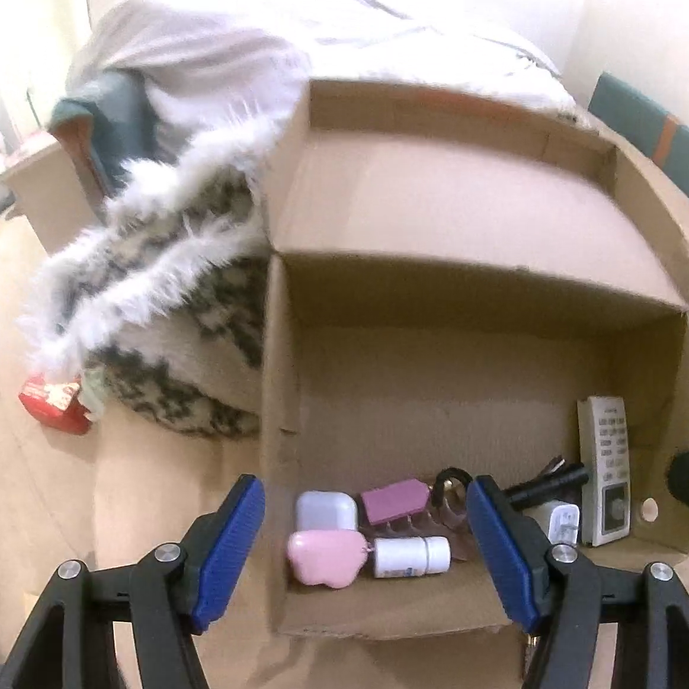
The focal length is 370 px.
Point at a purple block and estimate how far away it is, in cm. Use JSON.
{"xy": [393, 499], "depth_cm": 23.5}
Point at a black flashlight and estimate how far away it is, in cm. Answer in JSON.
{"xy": [547, 484], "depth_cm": 23.5}
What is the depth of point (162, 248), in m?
0.23
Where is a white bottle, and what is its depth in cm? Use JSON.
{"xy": [409, 556], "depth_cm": 20.7}
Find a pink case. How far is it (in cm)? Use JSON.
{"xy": [323, 558], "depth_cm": 18.6}
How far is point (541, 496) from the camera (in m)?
0.23
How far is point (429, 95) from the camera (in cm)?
22.5
